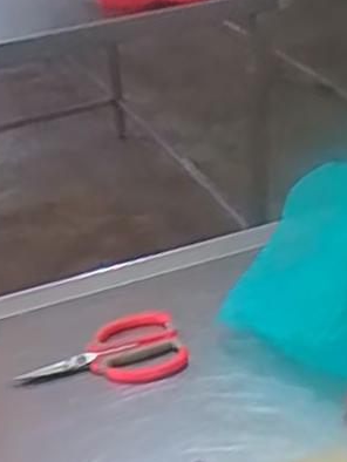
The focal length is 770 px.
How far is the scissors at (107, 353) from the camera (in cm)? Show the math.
Edge pixels: (13, 383), (182, 344)
Real span across the line of sight: about 15.1 cm
Apparent span = sqrt((182 - 13)^2 + (383 - 344)^2) = 173 px
Distance = focal length * real span / apparent span = 770 * 15.1 / 173 = 67.2 cm
